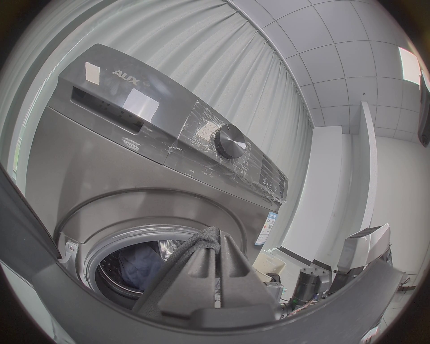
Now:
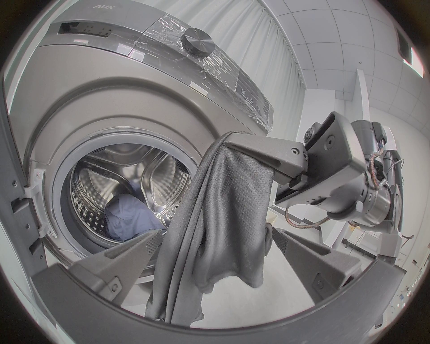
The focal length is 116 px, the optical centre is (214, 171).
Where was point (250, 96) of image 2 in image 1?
[269, 181]
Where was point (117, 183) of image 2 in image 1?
hidden
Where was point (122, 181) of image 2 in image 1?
hidden
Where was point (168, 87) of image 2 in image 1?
[200, 194]
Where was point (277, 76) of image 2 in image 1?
[287, 121]
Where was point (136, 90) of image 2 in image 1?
[170, 196]
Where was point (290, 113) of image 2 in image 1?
[300, 155]
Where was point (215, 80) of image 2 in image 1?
[243, 179]
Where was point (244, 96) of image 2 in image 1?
[265, 183]
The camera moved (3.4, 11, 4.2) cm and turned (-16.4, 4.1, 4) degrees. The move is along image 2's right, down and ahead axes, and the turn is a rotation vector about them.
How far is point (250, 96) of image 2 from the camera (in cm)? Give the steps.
In image 1: (269, 181)
Lens distortion: too large to triangulate
Depth ≈ 23.8 cm
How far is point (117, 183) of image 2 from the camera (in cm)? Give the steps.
In image 1: hidden, so can't triangulate
Depth ≈ 36.5 cm
